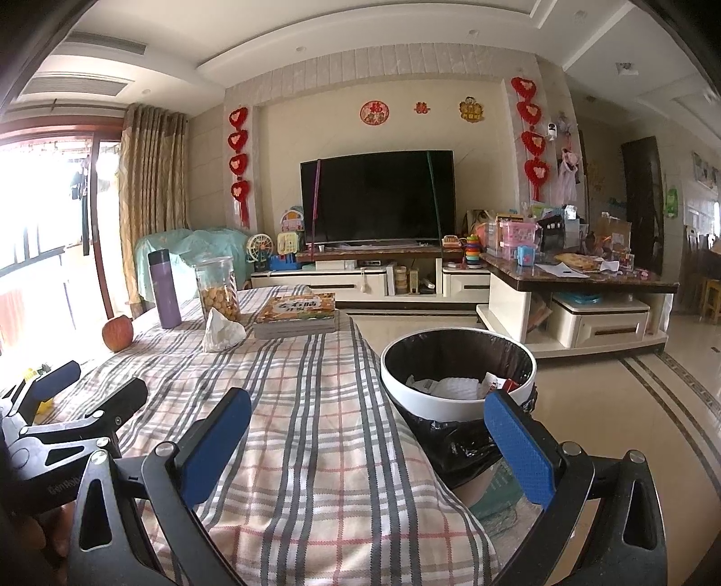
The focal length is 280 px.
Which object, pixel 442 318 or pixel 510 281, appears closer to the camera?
pixel 510 281

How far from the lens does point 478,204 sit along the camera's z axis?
6.571 ft

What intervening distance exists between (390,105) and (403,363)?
232.7 centimetres

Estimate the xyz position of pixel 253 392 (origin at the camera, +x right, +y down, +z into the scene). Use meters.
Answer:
(-0.147, 0.108, 0.328)

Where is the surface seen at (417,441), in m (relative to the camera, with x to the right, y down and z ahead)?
(0.052, 0.134, 0.257)

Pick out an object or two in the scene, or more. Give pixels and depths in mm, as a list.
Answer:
- white-rimmed trash bin (455, 406): 245 mm

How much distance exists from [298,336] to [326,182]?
1.820 meters

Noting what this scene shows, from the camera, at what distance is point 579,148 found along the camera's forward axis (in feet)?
5.186

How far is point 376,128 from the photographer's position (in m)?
1.959

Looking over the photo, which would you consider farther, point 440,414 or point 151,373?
point 151,373

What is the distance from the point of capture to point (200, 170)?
90.38 inches

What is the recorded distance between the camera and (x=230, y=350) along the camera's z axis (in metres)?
0.436

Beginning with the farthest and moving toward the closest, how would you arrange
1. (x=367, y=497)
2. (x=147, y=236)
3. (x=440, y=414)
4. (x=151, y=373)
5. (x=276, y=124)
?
(x=276, y=124)
(x=147, y=236)
(x=151, y=373)
(x=440, y=414)
(x=367, y=497)

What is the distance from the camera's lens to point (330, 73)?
5.699ft

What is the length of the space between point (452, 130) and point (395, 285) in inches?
54.50

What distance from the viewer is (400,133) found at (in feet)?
6.362

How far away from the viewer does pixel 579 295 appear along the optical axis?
1114 mm

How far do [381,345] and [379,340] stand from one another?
0.255ft
